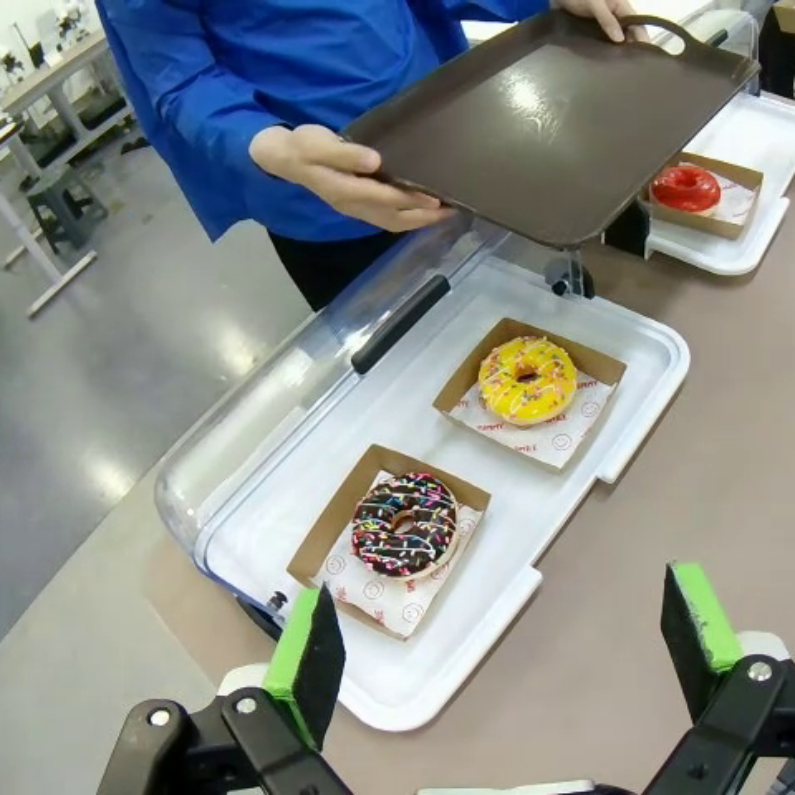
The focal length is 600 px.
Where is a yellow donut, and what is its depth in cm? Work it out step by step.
Pixel: (529, 376)
Opposite edges: (484, 400), (570, 362)
Apparent span = √((570 − 484)² + (400 − 362)²) = 94 px
Real span ≈ 9.0 cm
Distance from the camera = focal length × real span / apparent span = 600 × 9.0 / 94 = 57.4 cm
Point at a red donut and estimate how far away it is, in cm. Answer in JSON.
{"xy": [686, 189], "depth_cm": 67.8}
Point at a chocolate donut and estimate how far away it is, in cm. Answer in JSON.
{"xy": [403, 530], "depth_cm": 49.2}
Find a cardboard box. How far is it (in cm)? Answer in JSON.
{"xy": [741, 174], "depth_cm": 70.8}
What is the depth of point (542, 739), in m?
0.410
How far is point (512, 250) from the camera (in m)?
0.707
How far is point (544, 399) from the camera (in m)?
0.546
